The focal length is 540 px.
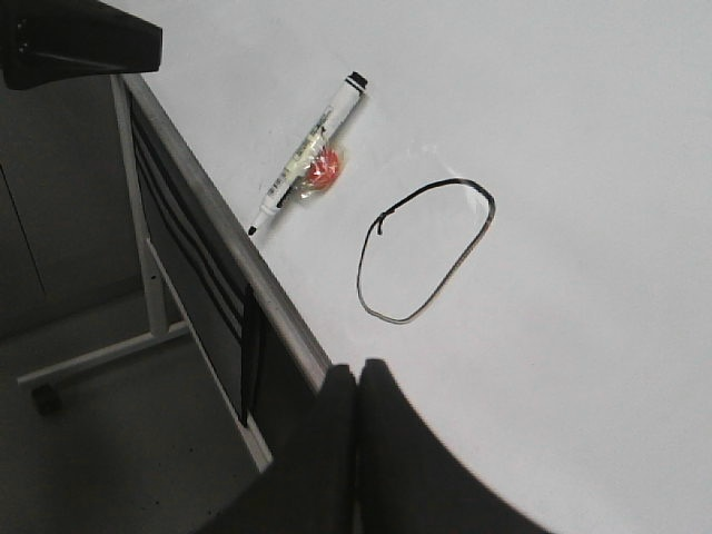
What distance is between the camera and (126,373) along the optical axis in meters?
1.295

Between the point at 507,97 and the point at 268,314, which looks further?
the point at 268,314

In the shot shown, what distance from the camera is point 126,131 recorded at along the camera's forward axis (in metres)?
0.828

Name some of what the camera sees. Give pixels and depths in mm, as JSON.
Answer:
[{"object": "ledge", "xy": [213, 211], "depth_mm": 456}]

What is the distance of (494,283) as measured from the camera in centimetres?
30.2

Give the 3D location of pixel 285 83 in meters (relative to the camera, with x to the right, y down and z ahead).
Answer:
(-0.060, -0.138, 0.439)

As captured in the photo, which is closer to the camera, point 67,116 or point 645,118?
point 645,118

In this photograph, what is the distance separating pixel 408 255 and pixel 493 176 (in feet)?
0.228

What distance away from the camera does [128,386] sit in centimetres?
127.2

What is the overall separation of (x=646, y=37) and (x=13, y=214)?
3.743 ft

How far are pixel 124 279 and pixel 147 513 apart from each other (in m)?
0.539

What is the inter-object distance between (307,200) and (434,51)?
5.28 inches

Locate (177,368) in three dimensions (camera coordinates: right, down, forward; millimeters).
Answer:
(-441, 273, 1319)

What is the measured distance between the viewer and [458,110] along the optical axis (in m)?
0.337

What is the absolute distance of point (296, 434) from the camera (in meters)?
0.084

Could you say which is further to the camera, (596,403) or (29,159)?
(29,159)

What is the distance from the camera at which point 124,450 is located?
46.20 inches

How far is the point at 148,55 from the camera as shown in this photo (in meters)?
0.282
